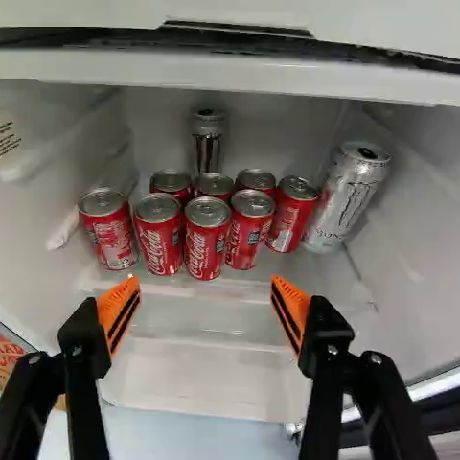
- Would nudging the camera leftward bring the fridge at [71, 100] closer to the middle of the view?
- yes
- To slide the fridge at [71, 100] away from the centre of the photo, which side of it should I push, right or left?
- right
